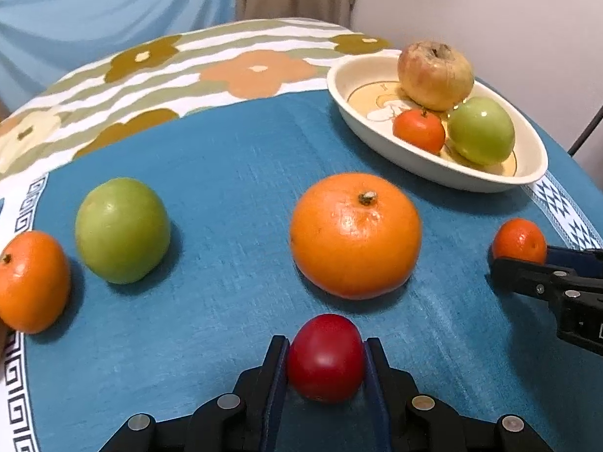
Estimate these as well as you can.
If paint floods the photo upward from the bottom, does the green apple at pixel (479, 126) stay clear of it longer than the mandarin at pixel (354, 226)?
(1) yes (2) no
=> (1) yes
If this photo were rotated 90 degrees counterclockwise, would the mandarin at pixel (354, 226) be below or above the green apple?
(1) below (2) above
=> (1) below
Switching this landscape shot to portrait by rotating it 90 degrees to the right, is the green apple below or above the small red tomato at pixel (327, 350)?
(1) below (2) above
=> (1) below
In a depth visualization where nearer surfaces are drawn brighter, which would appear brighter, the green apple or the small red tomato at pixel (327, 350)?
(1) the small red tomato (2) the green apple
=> (1) the small red tomato
